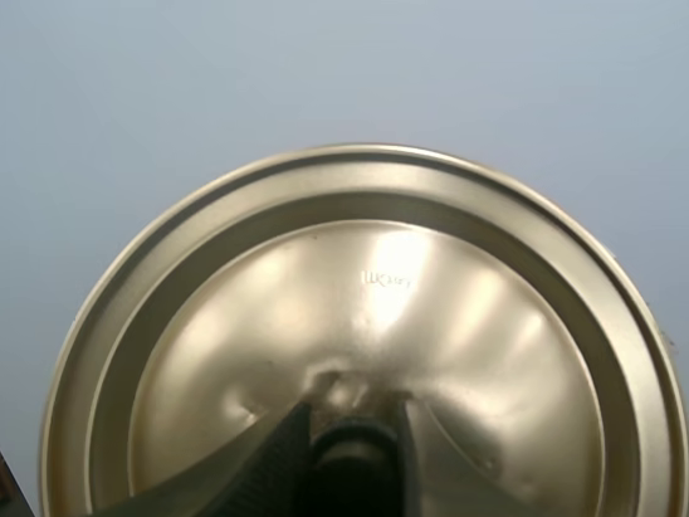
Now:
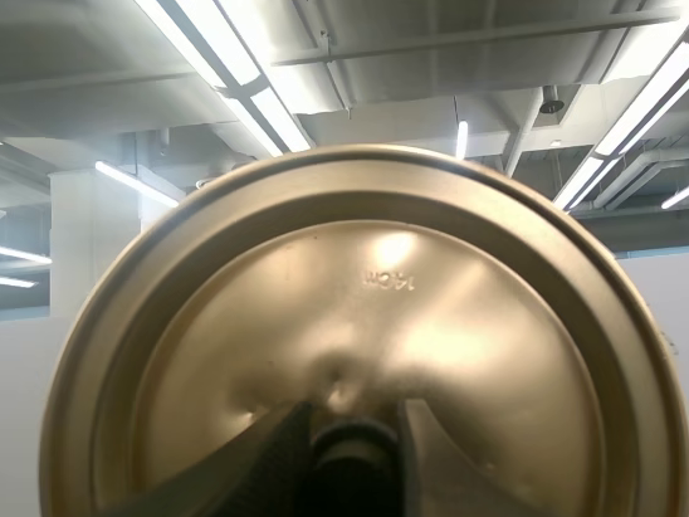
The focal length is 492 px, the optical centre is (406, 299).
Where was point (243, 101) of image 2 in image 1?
out of view
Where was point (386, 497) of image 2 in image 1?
moved
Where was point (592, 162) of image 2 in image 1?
out of view
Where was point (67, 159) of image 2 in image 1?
out of view
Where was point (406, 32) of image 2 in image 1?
out of view
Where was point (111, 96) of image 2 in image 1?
out of view
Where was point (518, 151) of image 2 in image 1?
out of view
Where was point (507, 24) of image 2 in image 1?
out of view
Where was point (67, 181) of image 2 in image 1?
out of view
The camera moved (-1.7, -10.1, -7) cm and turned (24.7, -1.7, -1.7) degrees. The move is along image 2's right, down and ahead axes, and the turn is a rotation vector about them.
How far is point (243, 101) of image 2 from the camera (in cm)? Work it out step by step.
Match in image 1: out of view, so can't triangulate
Depth by eye ≈ 221.3 cm
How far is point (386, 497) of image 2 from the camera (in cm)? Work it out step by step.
Match in image 1: it moved, so can't triangulate
Depth by eye ≈ 11.0 cm
